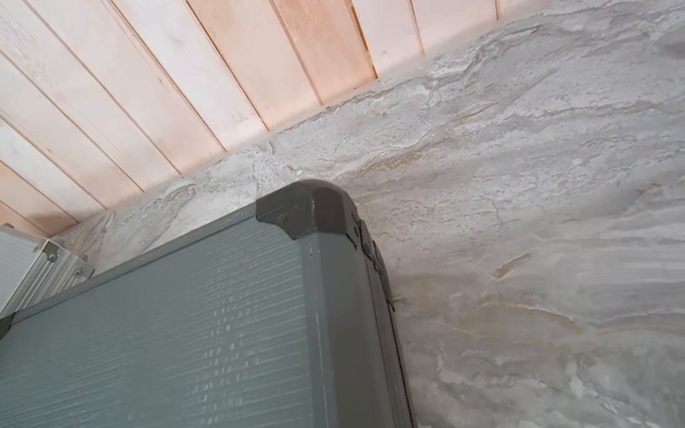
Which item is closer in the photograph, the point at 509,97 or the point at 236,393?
the point at 236,393

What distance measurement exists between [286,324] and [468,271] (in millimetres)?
141

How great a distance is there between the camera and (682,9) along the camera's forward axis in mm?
317

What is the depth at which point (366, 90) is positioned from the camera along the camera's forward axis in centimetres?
44.1

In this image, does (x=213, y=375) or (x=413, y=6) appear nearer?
(x=213, y=375)

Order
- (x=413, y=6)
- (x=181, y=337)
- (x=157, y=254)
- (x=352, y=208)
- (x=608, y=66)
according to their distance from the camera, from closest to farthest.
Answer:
(x=181, y=337)
(x=352, y=208)
(x=157, y=254)
(x=608, y=66)
(x=413, y=6)

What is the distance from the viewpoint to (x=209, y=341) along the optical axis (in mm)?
185

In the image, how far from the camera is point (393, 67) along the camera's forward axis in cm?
44.6

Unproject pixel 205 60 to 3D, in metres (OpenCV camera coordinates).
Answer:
(-0.152, -0.154, 0.437)

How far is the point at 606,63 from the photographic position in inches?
12.43

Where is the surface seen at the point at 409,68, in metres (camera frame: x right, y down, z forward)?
(0.064, -0.136, 0.436)

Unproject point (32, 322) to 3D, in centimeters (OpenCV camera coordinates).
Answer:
(-24.0, 7.7, 27.2)

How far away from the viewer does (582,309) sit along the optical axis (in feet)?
0.748

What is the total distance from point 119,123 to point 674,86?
52.5 cm

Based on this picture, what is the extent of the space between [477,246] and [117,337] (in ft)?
0.764

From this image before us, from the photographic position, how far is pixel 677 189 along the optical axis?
247 millimetres

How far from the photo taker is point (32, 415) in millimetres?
210

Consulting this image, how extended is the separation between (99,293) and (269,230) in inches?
5.51

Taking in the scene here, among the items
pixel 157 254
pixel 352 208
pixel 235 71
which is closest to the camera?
pixel 352 208

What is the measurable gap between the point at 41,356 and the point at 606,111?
40.9 cm

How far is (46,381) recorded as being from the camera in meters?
0.223

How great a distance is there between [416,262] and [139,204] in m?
0.397

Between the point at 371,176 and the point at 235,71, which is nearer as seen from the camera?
the point at 371,176
